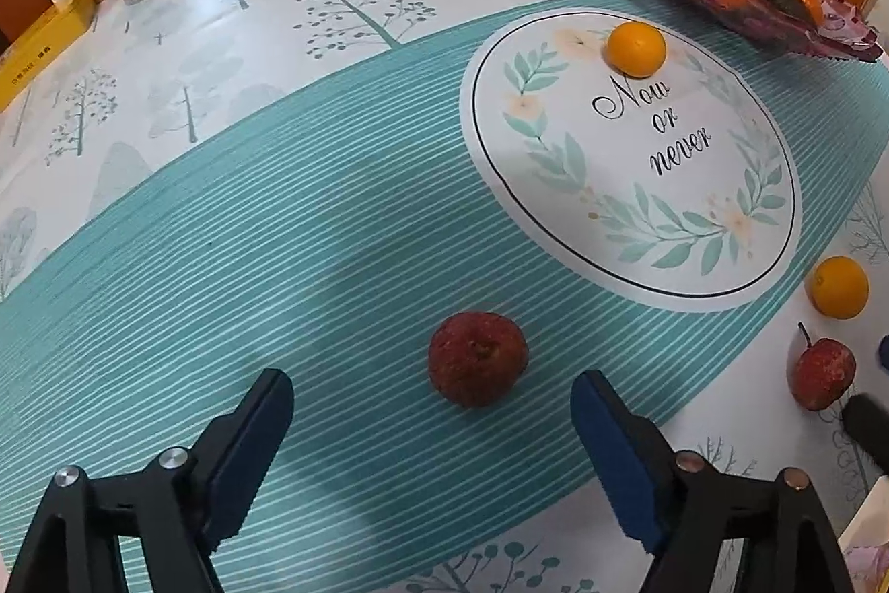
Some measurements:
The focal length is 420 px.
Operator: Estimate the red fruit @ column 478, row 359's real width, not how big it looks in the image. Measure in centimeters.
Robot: 3
